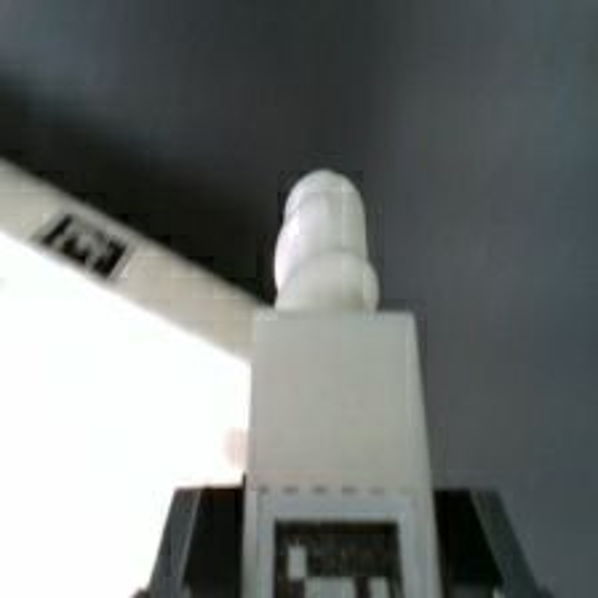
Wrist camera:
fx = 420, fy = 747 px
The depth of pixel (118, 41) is 13.8 centimetres.
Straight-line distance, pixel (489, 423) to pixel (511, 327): 2.4 centimetres.
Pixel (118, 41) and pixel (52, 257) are 4.5 centimetres apart.
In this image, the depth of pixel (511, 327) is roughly 16.5 centimetres.
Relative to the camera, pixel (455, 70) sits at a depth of 14.5 centimetres.
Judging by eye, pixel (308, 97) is 14.4 centimetres from the camera.
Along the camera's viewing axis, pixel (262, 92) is 14.3 centimetres out.
